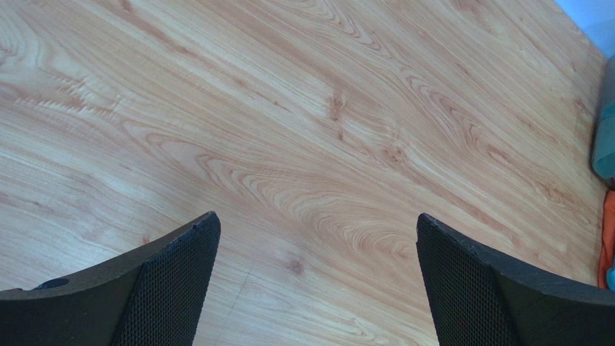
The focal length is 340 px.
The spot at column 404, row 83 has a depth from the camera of 16.2 inches.
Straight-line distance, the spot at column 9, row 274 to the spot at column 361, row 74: 13.9 inches.
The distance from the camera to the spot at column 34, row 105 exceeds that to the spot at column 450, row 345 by 5.8 inches.
